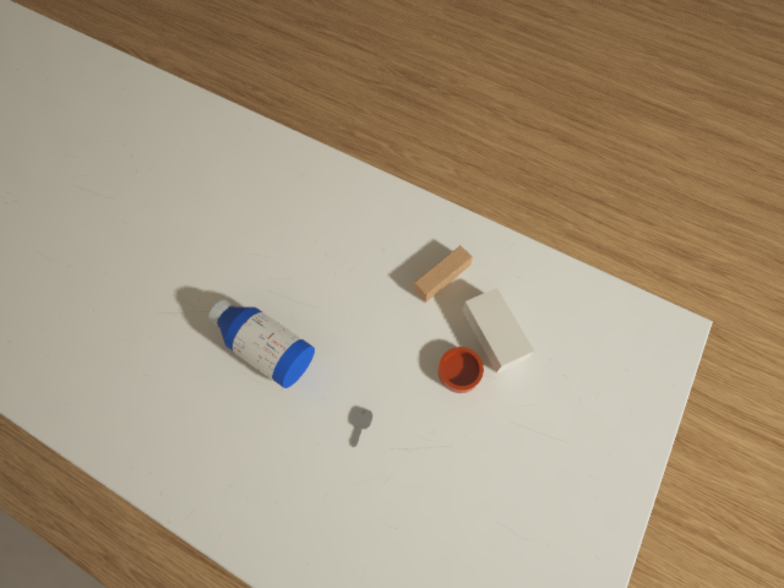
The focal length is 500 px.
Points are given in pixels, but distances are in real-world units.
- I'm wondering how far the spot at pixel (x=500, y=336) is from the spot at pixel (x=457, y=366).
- roughly 0.061 m
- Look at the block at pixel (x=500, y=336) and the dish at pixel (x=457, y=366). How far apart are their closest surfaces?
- roughly 0.013 m
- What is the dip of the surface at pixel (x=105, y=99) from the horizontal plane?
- roughly 0 deg
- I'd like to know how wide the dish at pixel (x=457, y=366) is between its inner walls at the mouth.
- roughly 0.041 m
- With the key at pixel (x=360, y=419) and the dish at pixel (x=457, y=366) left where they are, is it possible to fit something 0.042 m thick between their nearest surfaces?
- yes
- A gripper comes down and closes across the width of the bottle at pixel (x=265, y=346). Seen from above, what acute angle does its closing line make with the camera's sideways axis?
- roughly 55 deg
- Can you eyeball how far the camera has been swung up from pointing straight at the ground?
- roughly 24 deg
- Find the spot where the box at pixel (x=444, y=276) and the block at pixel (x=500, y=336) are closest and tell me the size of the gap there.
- roughly 0.037 m
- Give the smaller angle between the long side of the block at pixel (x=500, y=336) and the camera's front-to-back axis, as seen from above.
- roughly 24 deg
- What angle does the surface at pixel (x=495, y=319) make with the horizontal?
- roughly 0 deg
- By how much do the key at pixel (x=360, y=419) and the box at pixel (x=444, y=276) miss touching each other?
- roughly 0.147 m
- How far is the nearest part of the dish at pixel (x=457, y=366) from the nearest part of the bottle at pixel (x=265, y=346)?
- roughly 0.143 m
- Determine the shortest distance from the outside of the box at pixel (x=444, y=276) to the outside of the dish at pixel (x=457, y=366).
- roughly 0.069 m
